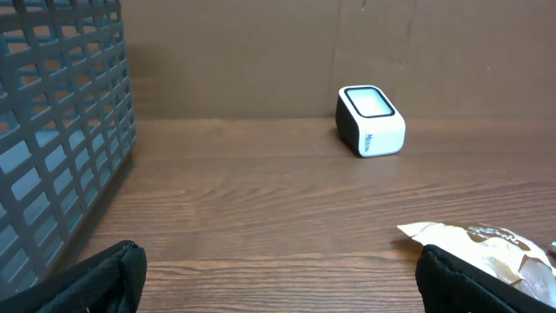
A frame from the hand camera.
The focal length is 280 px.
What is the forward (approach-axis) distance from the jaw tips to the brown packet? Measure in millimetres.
about 128 mm

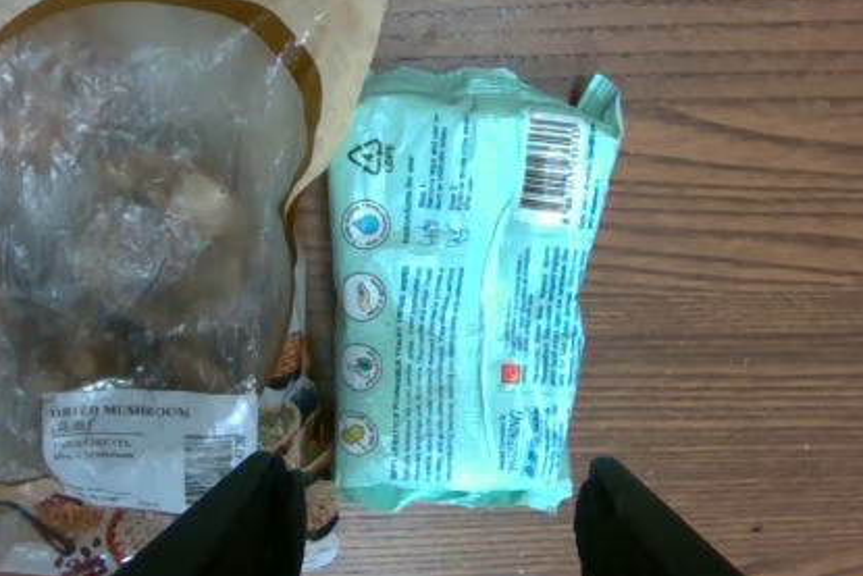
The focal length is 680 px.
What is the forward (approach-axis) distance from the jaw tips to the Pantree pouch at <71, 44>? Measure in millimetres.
about 77 mm

